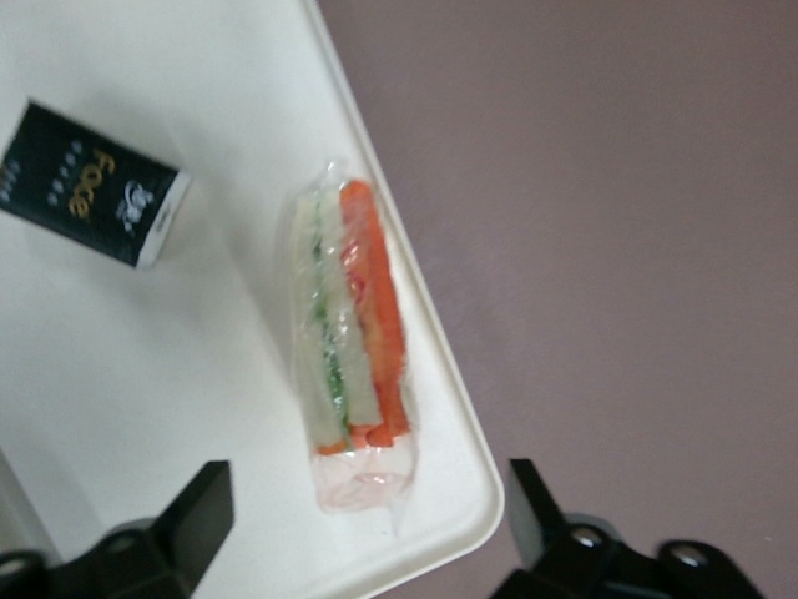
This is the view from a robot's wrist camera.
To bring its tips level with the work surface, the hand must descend 13.0 centimeters.
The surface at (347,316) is 7.0 centimeters above the work surface.
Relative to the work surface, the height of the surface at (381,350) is 7.7 centimeters.
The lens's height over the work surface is 27.8 centimeters.
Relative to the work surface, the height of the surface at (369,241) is 5.4 centimeters.
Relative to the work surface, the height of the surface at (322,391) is 7.7 centimeters.
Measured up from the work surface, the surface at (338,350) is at 7.5 centimeters.
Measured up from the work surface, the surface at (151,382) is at 0.0 centimeters.
